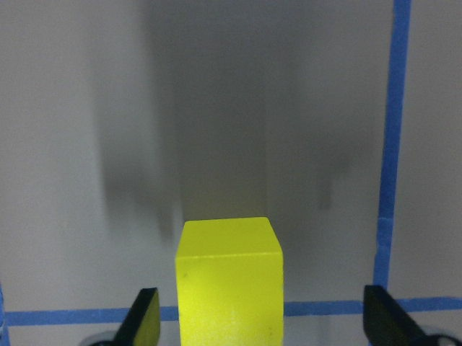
**Question:** Up or down in the image to point at the yellow block?
**Answer:** Up

**Question:** How far do I need to slide sideways to line up with the yellow block (inches)?
**Answer:** Left: 0.6 in

